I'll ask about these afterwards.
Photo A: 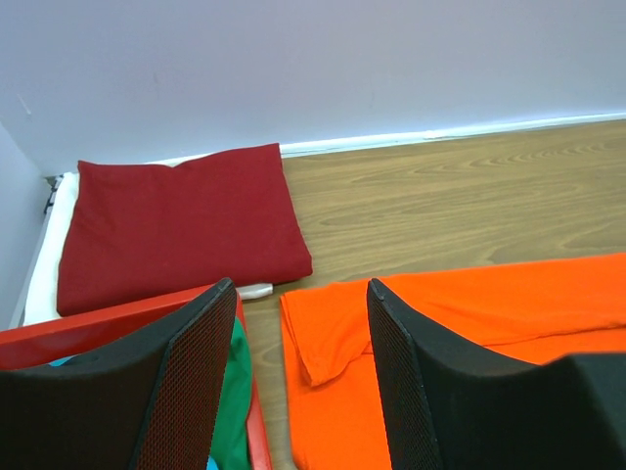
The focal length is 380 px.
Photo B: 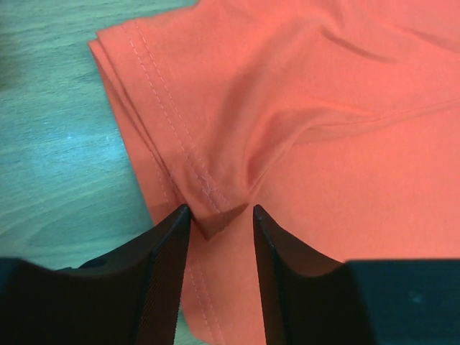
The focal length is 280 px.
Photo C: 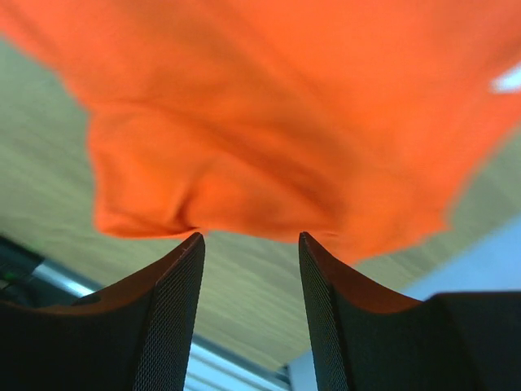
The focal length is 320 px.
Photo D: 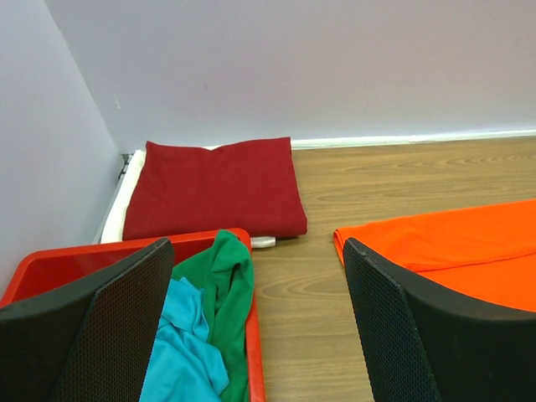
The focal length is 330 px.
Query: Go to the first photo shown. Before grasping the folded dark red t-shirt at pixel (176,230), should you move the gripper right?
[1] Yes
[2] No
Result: 2
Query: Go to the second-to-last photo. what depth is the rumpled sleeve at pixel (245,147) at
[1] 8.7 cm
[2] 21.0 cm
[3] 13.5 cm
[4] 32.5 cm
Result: 2
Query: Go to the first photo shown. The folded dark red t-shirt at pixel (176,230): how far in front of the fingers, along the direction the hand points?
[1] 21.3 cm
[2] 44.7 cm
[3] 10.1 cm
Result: 1
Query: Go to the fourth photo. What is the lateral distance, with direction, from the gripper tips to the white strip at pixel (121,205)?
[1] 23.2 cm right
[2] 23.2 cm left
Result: 2
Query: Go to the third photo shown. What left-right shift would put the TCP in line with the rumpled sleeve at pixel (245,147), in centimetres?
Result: 0.5 cm left
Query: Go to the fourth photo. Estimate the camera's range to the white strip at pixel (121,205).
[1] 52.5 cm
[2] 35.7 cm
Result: 1
